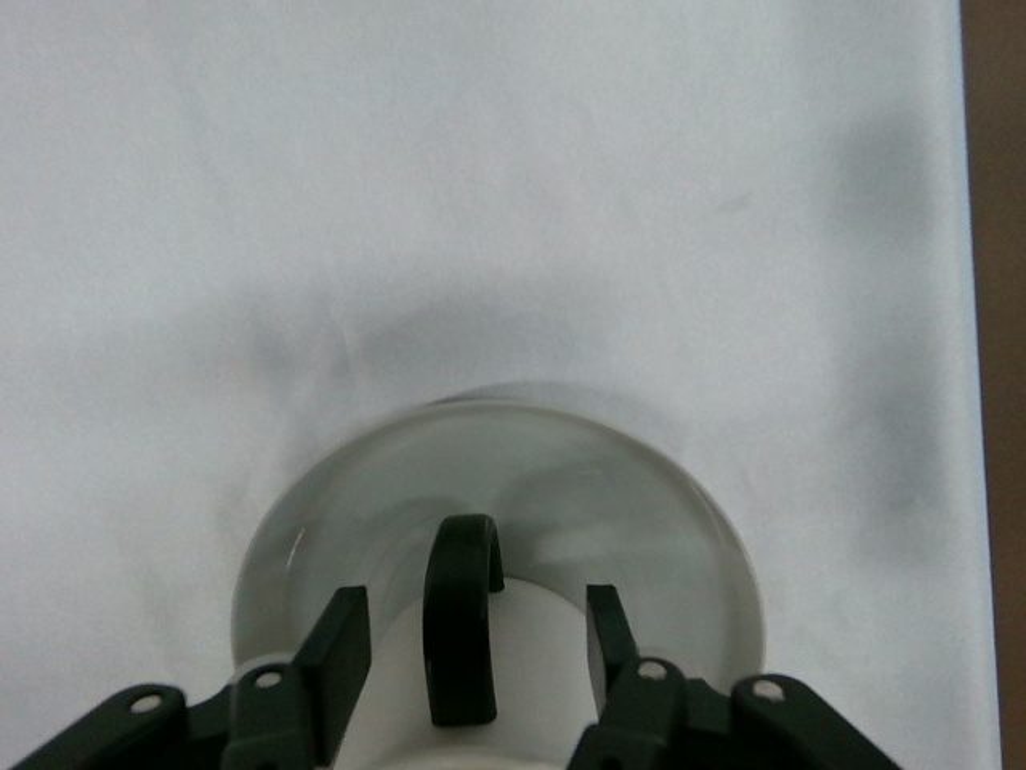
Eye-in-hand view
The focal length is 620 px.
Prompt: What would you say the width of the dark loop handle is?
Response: 15 mm

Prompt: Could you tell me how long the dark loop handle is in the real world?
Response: 54 mm

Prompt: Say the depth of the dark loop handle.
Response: 145 mm

